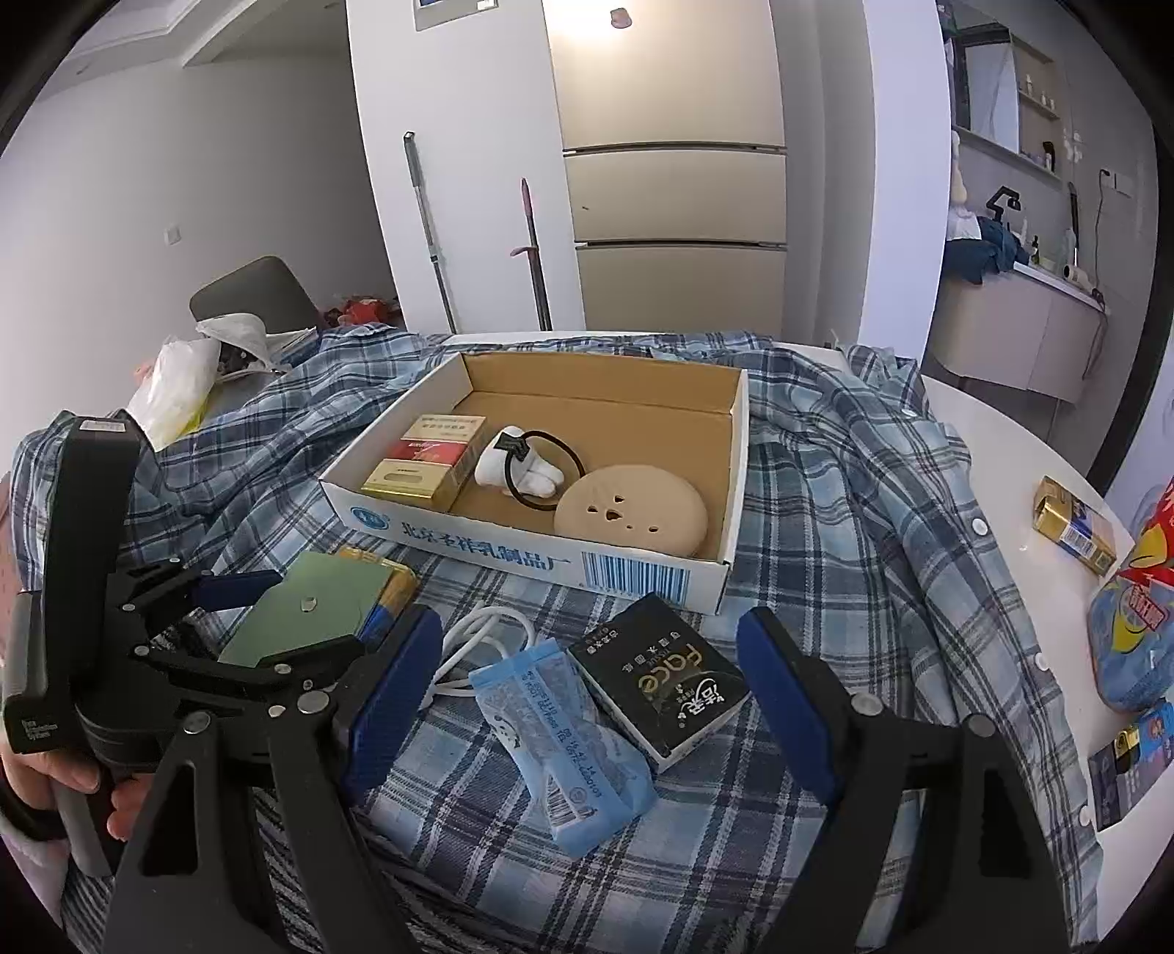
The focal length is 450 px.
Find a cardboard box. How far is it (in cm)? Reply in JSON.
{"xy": [674, 415], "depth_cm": 33.5}
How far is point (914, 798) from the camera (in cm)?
11.5
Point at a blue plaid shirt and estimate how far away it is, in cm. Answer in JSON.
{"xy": [858, 541], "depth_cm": 22.3}
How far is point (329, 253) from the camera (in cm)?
252.0
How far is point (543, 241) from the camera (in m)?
1.488
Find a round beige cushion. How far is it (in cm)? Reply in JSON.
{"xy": [625, 505], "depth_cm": 24.7}
